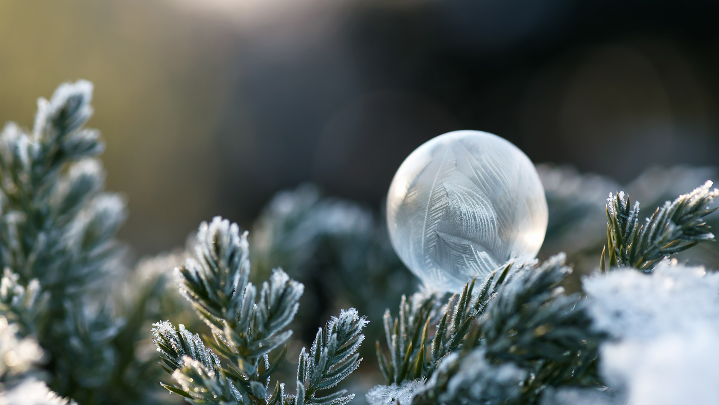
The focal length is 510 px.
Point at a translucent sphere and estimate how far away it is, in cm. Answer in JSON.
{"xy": [464, 208], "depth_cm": 11.2}
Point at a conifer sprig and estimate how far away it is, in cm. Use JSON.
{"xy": [445, 322], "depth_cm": 10.8}
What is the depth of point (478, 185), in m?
0.112
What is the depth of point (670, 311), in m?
0.079
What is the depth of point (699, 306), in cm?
8.1
